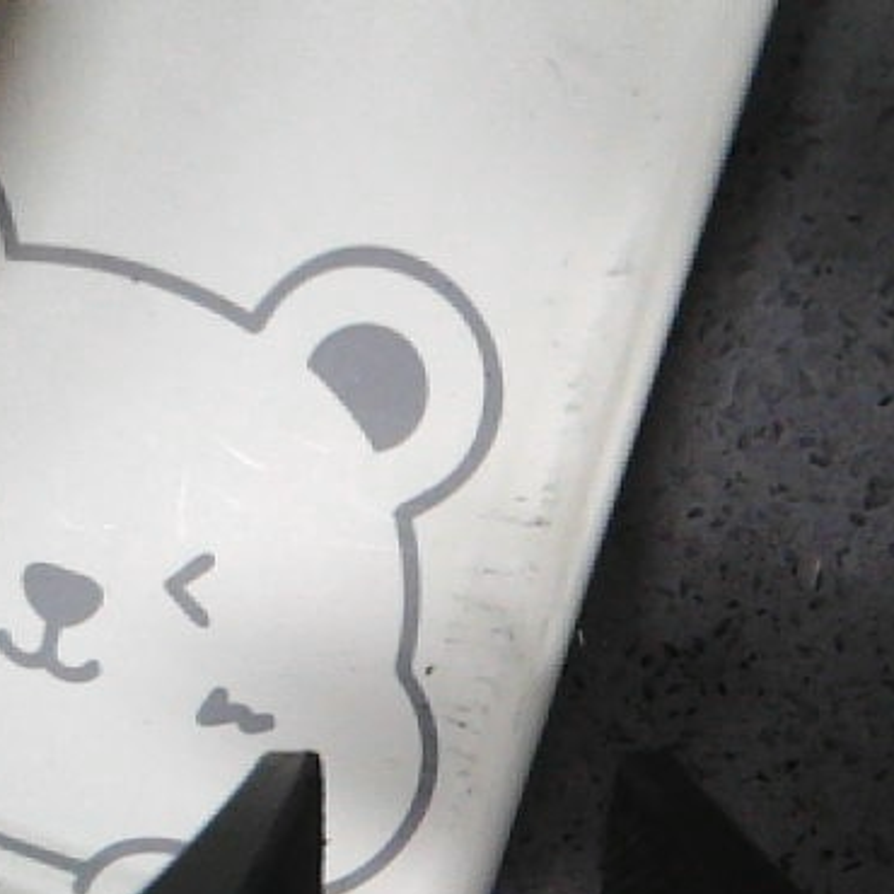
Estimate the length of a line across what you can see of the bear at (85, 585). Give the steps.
Actual span ~ 8.7 cm
Opposite edges: (9, 850), (174, 277)
Span in the image = sqrt((174 - 9)**2 + (850 - 277)**2) = 596 px
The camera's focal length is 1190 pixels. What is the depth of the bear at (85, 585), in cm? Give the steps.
Distance = focal length * actual span / span in the image = 1190 * 8.7 / 596 = 17.4 cm
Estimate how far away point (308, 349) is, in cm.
15.8
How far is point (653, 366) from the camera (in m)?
0.142
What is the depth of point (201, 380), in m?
0.161
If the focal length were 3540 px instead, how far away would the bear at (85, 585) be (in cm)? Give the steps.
Distance = focal length * actual span / span in the image = 3540 * 8.7 / 596 = 51.7 cm
